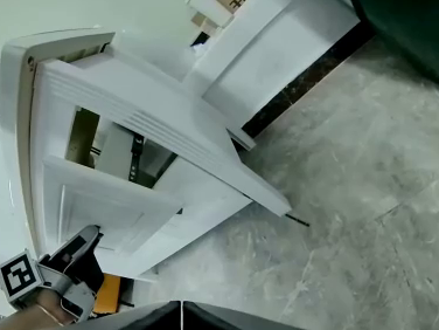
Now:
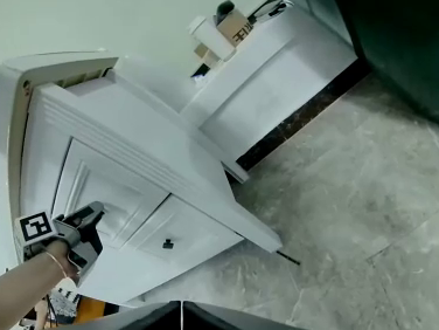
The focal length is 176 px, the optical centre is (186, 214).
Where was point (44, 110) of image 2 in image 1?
[50, 83]
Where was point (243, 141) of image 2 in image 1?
[247, 107]
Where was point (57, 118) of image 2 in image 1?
[63, 90]
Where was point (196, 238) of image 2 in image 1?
[206, 202]
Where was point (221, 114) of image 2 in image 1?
[223, 81]
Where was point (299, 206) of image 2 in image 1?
[307, 169]
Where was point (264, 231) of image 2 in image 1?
[273, 194]
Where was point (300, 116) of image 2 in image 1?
[305, 80]
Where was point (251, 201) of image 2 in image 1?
[258, 167]
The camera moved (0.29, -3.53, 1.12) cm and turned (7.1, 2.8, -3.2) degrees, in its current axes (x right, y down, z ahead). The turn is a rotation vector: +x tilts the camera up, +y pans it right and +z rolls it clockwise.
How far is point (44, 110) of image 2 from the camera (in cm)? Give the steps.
Match in image 1: (50, 83)
Lens distortion: too large to triangulate
Depth ~ 21.6 cm
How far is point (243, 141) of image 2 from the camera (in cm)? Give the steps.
Match in image 1: (247, 107)
Lens distortion: too large to triangulate
Depth ~ 71.8 cm
